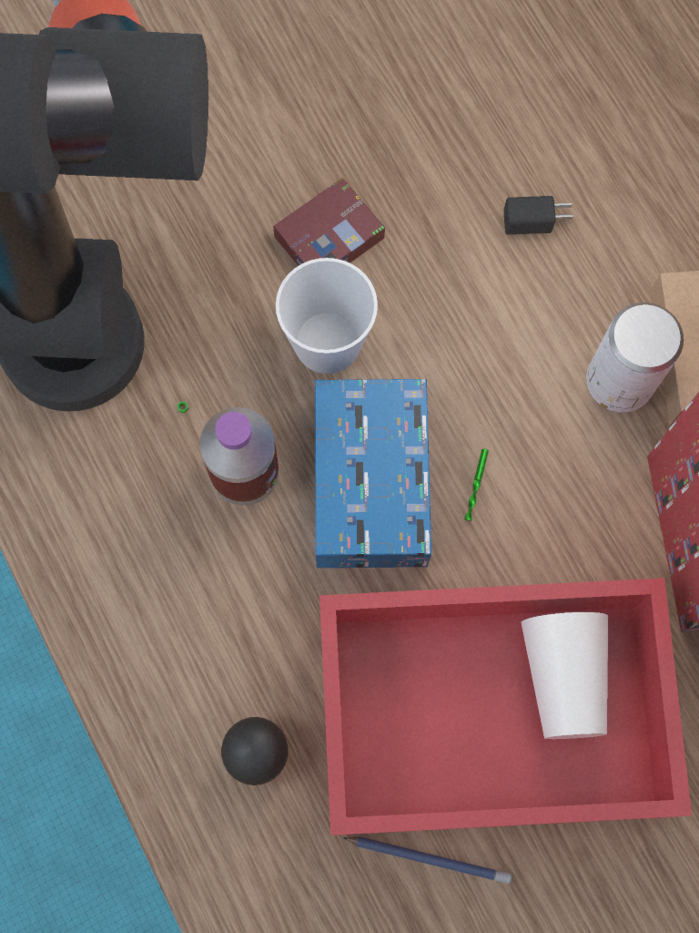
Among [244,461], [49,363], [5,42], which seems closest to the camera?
[5,42]

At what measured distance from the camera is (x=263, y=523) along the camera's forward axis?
1265mm

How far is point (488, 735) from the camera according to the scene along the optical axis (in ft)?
3.976

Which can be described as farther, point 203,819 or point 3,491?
point 3,491

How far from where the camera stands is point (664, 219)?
1.350 meters

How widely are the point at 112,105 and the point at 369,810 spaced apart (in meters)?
0.634

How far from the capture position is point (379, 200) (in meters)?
1.353

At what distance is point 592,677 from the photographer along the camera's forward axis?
1160 mm

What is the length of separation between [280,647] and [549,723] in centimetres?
25.1

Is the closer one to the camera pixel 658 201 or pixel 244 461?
pixel 244 461

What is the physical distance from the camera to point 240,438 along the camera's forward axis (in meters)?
1.141

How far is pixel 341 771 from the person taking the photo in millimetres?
1133

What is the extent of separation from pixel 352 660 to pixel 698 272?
0.489 m

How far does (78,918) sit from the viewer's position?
79.98 inches

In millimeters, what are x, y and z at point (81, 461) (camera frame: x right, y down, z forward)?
(-253, -5, 1280)

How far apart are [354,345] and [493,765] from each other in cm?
39.4

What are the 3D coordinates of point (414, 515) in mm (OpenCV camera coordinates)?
(58, 43, 1206)
